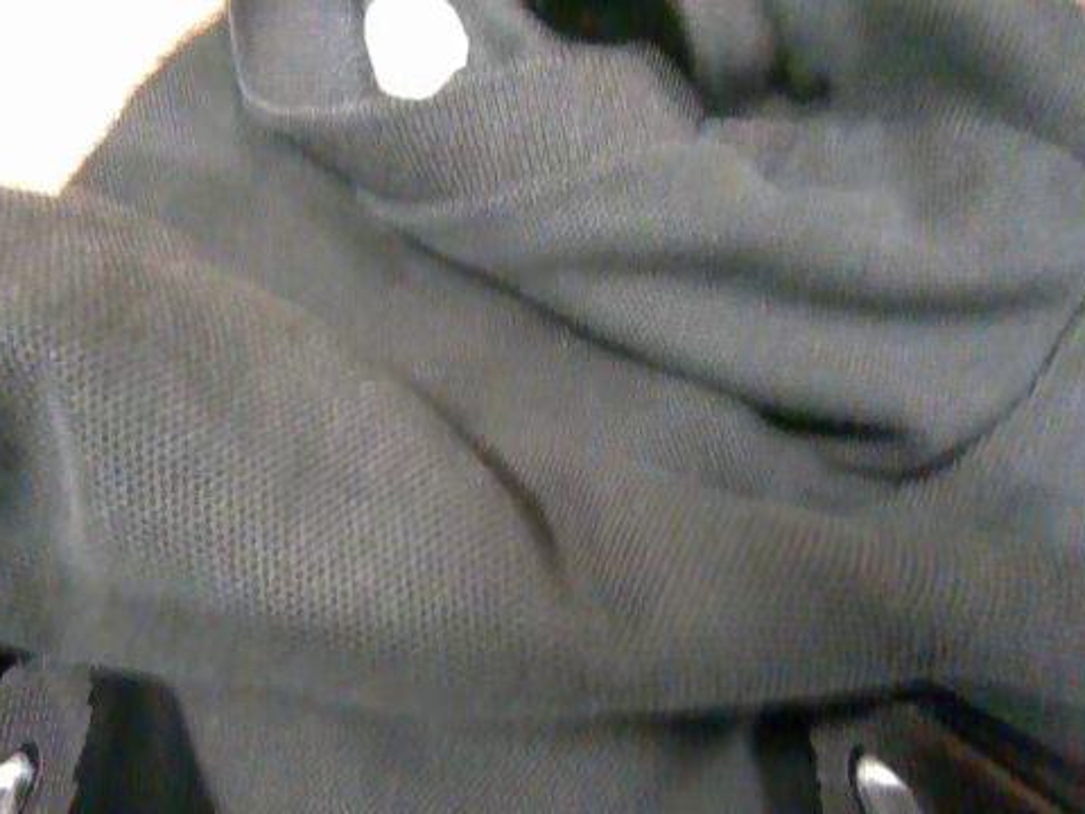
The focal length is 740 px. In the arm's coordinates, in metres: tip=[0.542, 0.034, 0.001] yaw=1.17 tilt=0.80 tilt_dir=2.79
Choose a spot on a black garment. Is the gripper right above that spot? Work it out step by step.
Black garment: pixel (586, 392)
Where the gripper would land: (441, 668)
Gap right in the image ≈ 0.021 m
Gap up in the image ≈ 0.039 m
Image right, in the arm's axes = (cos(yaw), sin(yaw)) = (cos(1.17), sin(1.17)) = (0.390, 0.921)
Image up, in the arm's axes = (-sin(yaw), cos(yaw)) = (-0.921, 0.390)
Move = gap right × image right + gap up × image up = 0.021 × (0.390, 0.921) + 0.039 × (-0.921, 0.390) = (-0.028, 0.035) m
Target = tip + move = (0.542, 0.034) + (-0.028, 0.035) = (0.514, 0.069) m
Distance to move = √((-0.028)² + 0.035²) = 0.045 m
Lined up (within 0.02 m)? 0.045 ≥ 0.02, so no
